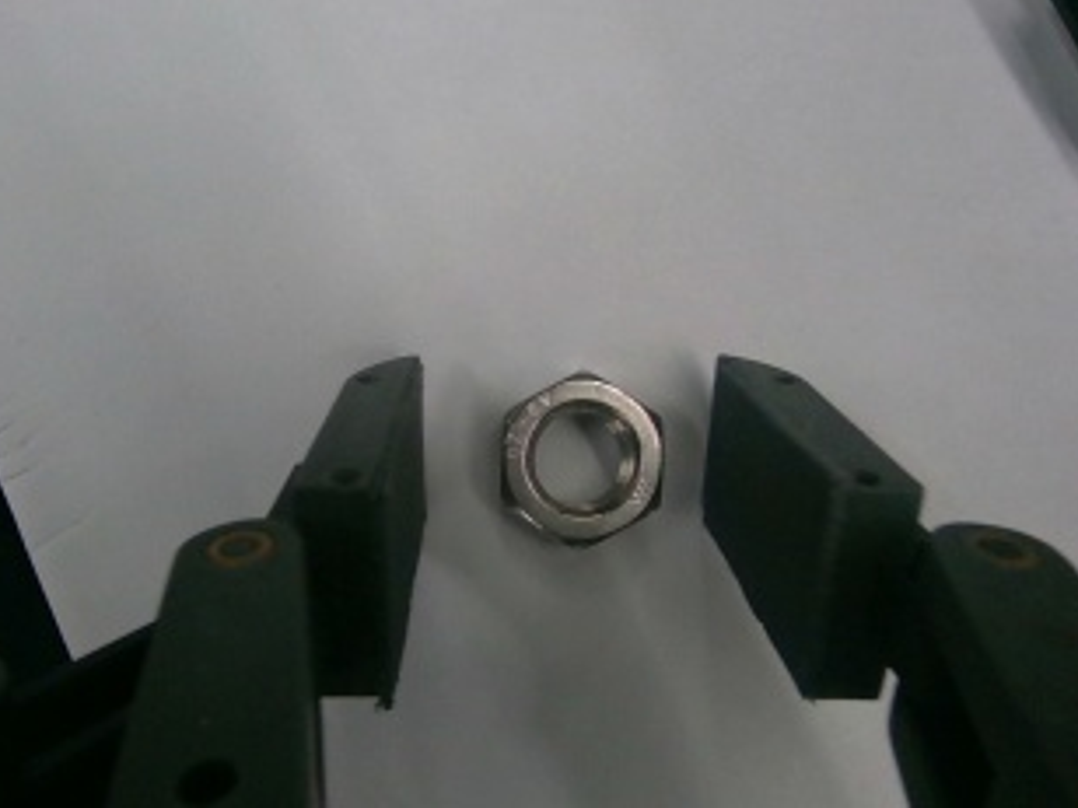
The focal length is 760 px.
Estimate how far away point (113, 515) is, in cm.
11.1
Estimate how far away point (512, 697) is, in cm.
10.7
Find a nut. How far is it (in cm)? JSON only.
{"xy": [579, 522], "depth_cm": 9.9}
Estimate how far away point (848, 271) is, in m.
0.111
